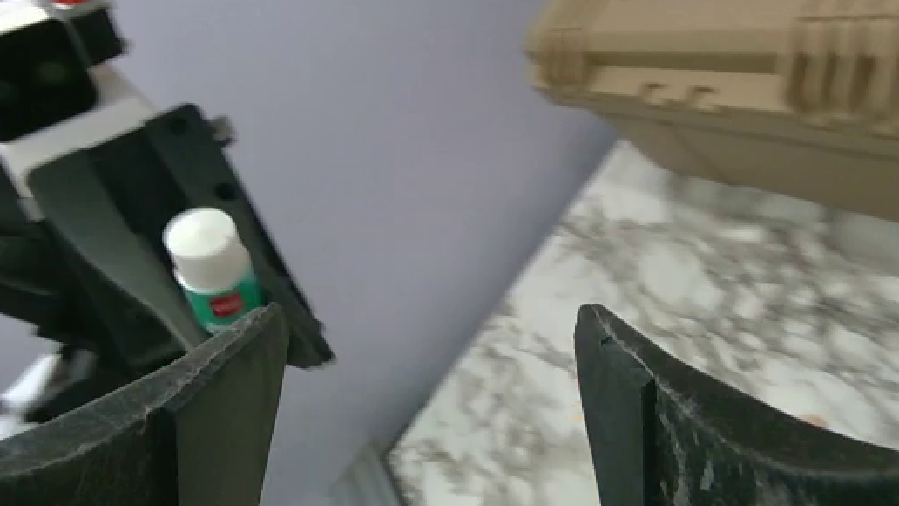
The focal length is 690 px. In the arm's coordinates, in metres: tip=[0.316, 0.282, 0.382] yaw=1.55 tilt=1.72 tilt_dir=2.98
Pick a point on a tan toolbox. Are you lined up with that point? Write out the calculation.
Tan toolbox: at (784, 11)
Where the gripper would land, going straight down: below the image
Error right in the image ≈ 0.111 m
Error up in the image ≈ 0.248 m
Image right, in the arm's axes = (cos(yaw), sin(yaw)) = (cos(1.55), sin(1.55)) = (0.021, 1.000)
Image up, in the arm's axes = (-sin(yaw), cos(yaw)) = (-1.000, 0.021)
Move = error right × image right + error up × image up = 0.111 × (0.021, 1.000) + 0.248 × (-1.000, 0.021) = (-0.246, 0.116) m
New position = tip + move = (0.316, 0.282) + (-0.246, 0.116) = (0.070, 0.398) m
Length of the move = √((-0.246)² + 0.116²) = 0.272 m
Lined up (within 0.02 m)? 0.272 ≥ 0.02, so no
